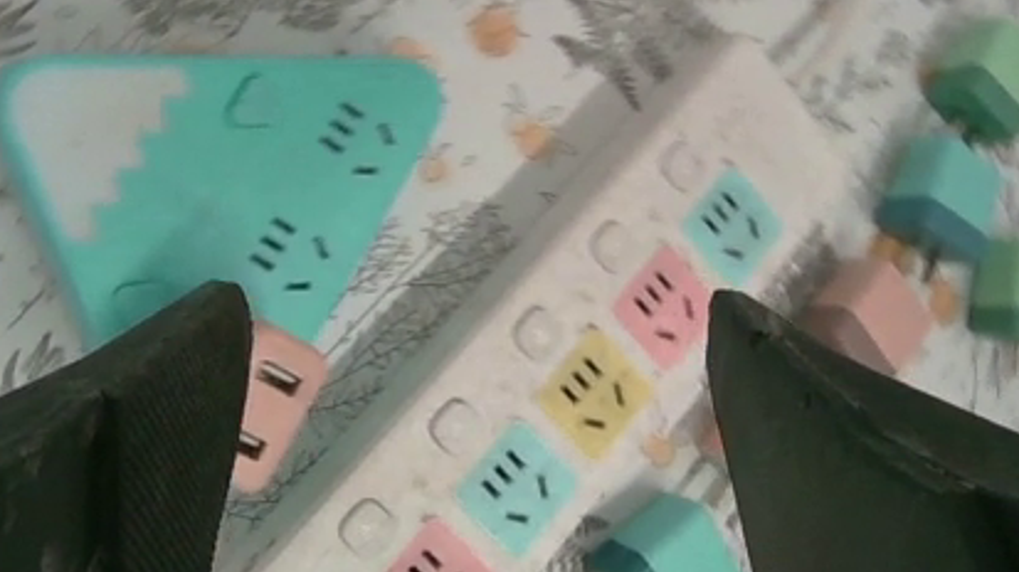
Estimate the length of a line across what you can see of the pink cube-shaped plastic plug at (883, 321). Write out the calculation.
Real size ≈ 4.6 cm
Opposite edges: (830, 282), (919, 348)
Apparent size = √((919 − 830)² + (348 − 282)²) = 111 px
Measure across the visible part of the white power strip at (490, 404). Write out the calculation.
Real size ≈ 8.2 cm
Opposite edges: (426, 348), (601, 501)
Apparent size = √((601 − 426)² + (501 − 348)²) = 232 px
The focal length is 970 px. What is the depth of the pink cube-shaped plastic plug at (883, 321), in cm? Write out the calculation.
Distance from the camera = focal length × real size ÷ apparent size = 970 × 4.6 ÷ 111 = 40.2 cm
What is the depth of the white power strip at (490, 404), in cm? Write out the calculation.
Distance from the camera = focal length × real size ÷ apparent size = 970 × 8.2 ÷ 232 = 34.3 cm
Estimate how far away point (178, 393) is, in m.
0.115
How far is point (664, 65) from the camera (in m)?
0.392
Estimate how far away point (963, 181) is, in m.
0.417
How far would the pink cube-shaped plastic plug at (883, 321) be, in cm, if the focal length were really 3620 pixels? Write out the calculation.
Distance from the camera = focal length × real size ÷ apparent size = 3620 × 4.6 ÷ 111 = 150.0 cm
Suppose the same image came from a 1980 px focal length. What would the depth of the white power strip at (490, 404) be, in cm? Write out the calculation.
Distance from the camera = focal length × real size ÷ apparent size = 1980 × 8.2 ÷ 232 = 70.0 cm
